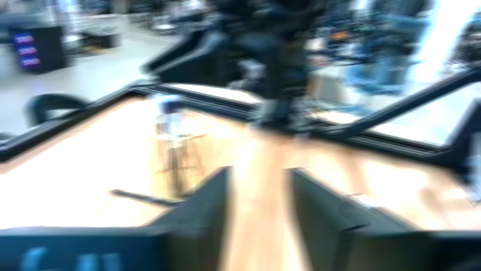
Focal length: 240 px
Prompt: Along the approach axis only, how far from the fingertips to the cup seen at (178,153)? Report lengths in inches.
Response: Along where the gripper points, the separation between its tips and the cup seen at (178,153) is 6.9 inches.

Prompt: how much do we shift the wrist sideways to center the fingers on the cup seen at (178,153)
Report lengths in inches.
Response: The left/right displacement of the cup seen at (178,153) relative to the tool tip is 3.5 inches to the left.

